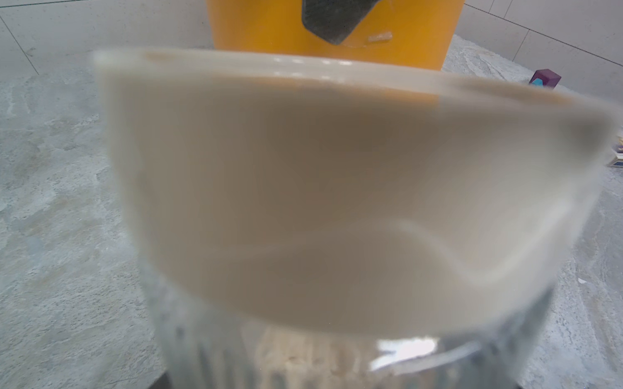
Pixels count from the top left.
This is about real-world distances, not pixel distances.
Q: how far away is pixel <527, 42> from pixel <65, 195>
A: About 0.789 m apart.
Q: Depth to pixel <527, 42>, please.
A: 0.538 m.
Q: Is it more than 0.82 m from the camera to pixel <596, 22>? (Y/N)
A: N.
